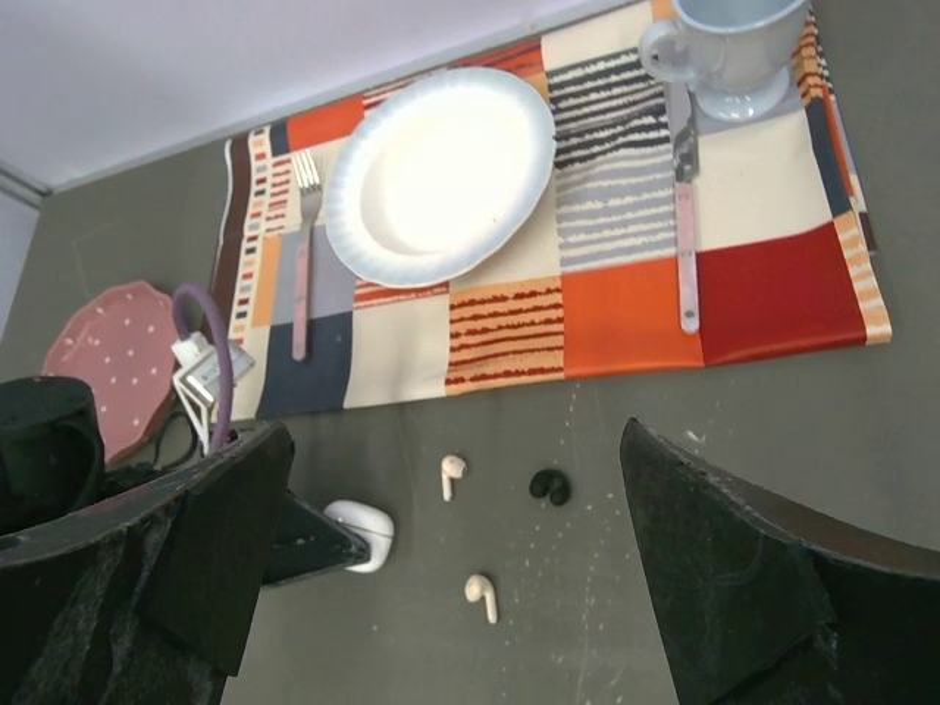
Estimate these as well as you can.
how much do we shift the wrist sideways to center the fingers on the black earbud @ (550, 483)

right: 5.8 cm

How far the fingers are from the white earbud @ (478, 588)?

26.6 cm

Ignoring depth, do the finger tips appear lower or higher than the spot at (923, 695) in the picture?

higher

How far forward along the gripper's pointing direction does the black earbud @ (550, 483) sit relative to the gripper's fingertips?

10.3 cm

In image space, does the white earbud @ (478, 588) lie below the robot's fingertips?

yes

